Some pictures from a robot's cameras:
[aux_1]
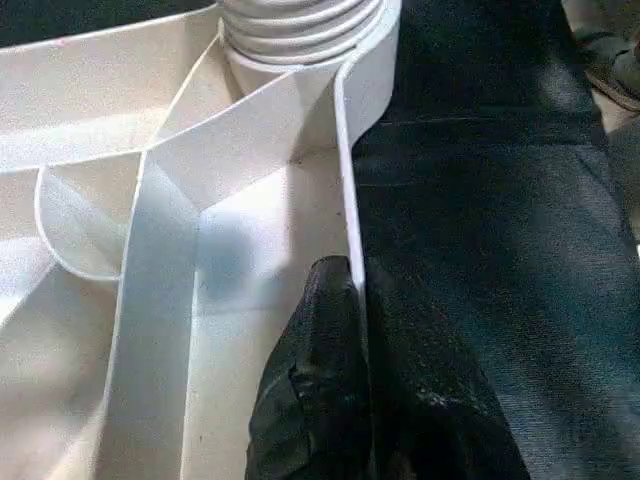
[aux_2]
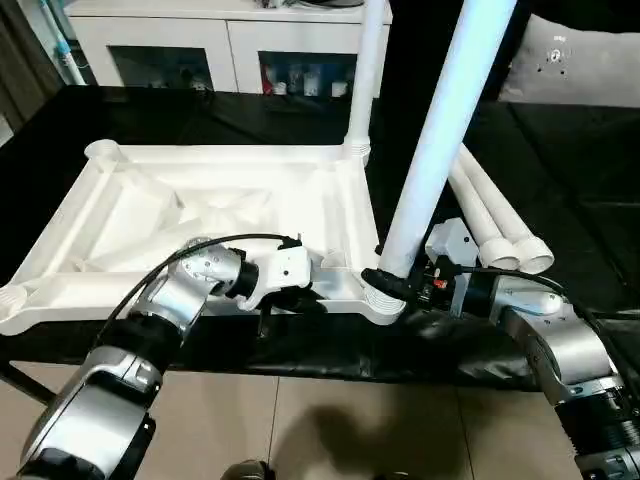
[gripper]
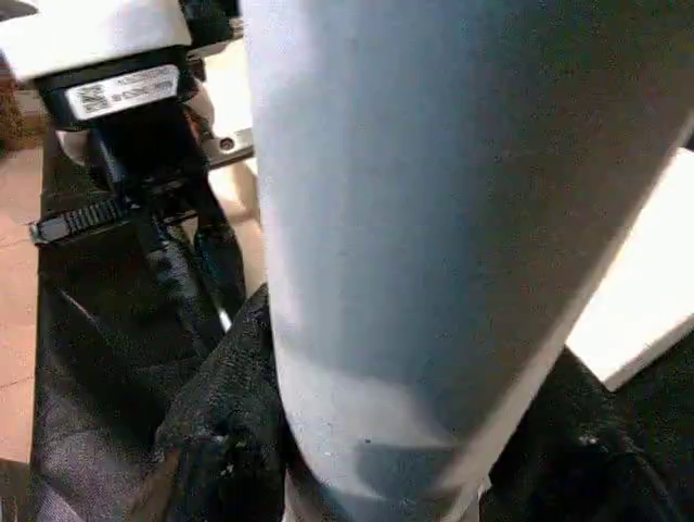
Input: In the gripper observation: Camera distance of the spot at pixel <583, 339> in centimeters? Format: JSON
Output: {"value_cm": 16.6}
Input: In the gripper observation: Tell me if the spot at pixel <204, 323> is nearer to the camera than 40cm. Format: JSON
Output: {"value": true}
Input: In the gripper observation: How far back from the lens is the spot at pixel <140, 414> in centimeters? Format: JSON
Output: {"value_cm": 16.5}
